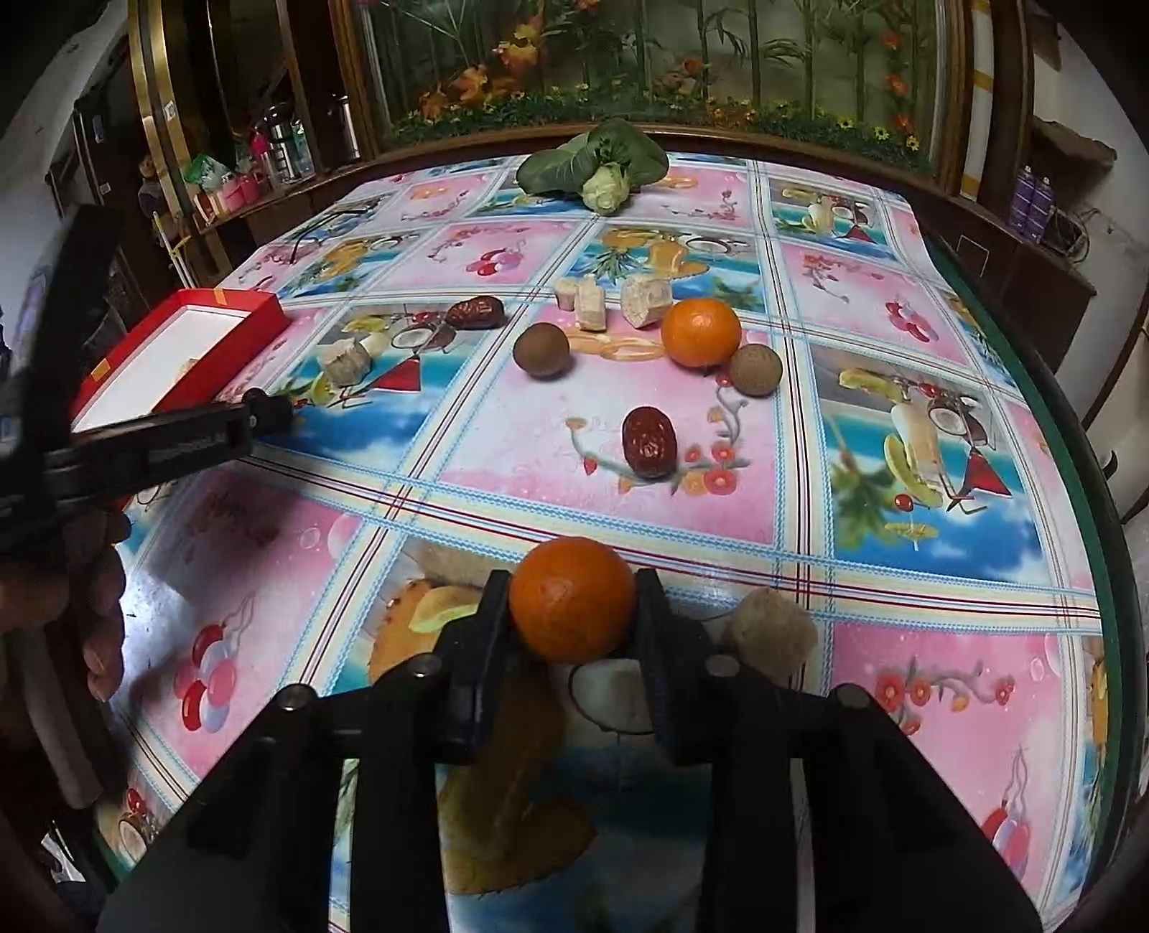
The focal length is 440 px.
Between the date and the leafy green vegetable, which one is actually smaller?
Answer: date
relative to the camera, is the date farther or closer than the leafy green vegetable?
Answer: closer
is the leafy green vegetable farther from the camera than the orange tangerine or closer? one word please
Answer: farther
Which way, up or down in the image, would the leafy green vegetable have to slide to end up at the orange tangerine?
Answer: down
Which way does the leafy green vegetable have to go in the picture to reach the date? Up or down?
Answer: down
Is the width of the orange tangerine larger than 0.01 m?
Answer: yep
